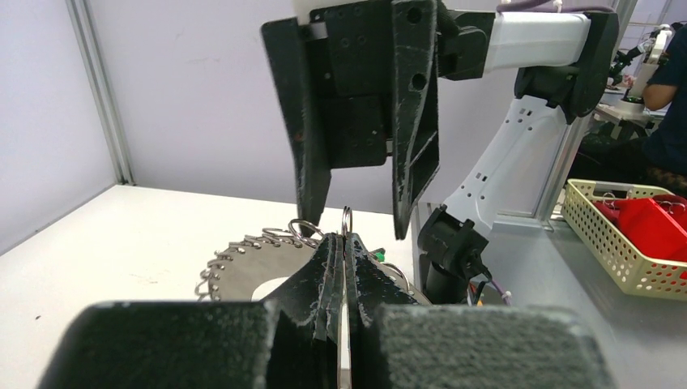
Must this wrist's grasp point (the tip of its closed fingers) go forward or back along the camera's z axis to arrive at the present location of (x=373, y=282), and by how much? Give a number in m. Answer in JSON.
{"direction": "back", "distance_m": 0.058}

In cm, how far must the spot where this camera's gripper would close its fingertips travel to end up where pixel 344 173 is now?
68.0

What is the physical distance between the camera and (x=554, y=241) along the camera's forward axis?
71.4 centimetres

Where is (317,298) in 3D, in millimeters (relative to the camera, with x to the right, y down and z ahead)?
(-7, 23, 79)

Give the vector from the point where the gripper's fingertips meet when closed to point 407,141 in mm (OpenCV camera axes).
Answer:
(30, -46, 21)

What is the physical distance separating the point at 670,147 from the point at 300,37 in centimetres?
188.3

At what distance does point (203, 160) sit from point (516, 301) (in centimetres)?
72.7

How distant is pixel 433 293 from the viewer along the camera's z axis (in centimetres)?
52.8

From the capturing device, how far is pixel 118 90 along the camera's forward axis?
791mm

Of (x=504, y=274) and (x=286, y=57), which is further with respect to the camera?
(x=504, y=274)

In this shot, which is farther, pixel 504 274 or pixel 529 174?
pixel 529 174

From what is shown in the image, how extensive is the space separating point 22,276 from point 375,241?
580mm

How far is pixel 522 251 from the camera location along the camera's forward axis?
68.0 centimetres

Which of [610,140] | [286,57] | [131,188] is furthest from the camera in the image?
[610,140]

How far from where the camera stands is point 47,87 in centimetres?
66.7

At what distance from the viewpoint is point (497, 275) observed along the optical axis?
0.612m

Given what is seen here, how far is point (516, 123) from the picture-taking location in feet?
1.482

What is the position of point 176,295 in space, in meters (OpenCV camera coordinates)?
(-0.258, 0.146, 0.526)

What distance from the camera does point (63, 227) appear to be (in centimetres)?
66.3

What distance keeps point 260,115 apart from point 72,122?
38.7cm

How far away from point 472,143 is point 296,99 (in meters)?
0.647

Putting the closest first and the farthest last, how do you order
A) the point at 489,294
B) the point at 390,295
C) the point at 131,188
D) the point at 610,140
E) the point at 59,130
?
the point at 390,295
the point at 489,294
the point at 59,130
the point at 131,188
the point at 610,140

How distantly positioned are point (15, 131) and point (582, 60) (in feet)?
2.927

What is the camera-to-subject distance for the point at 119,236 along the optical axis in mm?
648

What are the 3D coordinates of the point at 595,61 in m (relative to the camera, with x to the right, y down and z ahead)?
(0.290, -0.159, 0.406)

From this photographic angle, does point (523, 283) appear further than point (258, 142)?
No

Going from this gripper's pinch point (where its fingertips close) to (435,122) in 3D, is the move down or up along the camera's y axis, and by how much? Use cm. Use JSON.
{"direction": "up", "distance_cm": 6.3}
